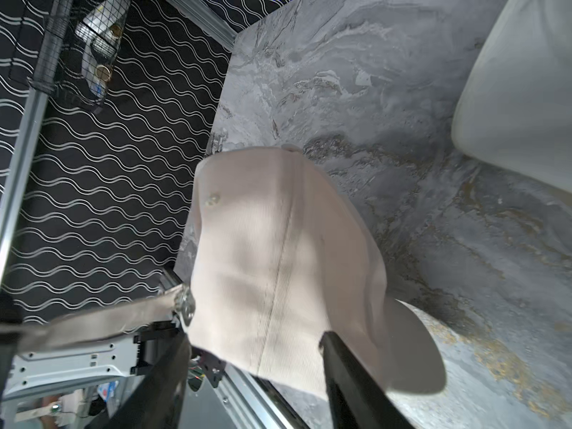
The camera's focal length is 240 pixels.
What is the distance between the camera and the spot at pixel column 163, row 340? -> 438 mm.
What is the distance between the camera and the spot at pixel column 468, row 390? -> 256 mm.
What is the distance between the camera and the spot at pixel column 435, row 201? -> 299 mm.
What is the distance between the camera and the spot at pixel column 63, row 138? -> 499 mm.
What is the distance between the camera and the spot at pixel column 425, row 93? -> 326 mm.
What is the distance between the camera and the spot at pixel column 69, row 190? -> 525 mm.
